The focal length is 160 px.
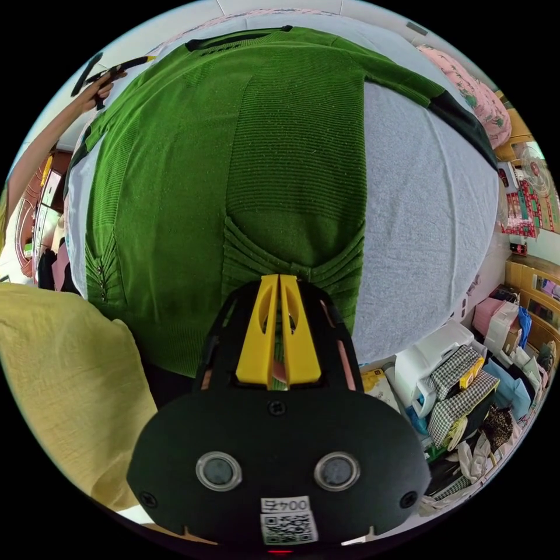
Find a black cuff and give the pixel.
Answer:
(466,128)

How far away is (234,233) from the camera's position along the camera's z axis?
16.0cm

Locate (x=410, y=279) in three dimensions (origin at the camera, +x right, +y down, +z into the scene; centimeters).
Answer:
(16.4, -0.3, 16.5)

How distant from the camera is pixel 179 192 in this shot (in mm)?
155

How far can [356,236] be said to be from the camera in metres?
0.148

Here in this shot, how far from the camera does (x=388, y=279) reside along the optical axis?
0.167 meters

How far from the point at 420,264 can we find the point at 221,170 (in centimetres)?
26.3

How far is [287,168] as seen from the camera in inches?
5.62

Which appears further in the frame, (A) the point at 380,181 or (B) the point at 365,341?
(B) the point at 365,341

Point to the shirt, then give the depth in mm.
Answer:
(262, 146), 138 mm

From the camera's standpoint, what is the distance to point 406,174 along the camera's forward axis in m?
0.136

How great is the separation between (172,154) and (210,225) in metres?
0.124

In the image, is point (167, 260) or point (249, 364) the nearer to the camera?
point (249, 364)

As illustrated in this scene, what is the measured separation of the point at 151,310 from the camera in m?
0.194

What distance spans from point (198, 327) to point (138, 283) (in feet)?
0.388

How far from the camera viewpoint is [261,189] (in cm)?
14.9

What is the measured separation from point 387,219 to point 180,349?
32.7 cm

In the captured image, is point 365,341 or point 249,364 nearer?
point 249,364

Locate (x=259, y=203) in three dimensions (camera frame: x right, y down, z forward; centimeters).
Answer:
(-2.0, -7.9, 15.2)
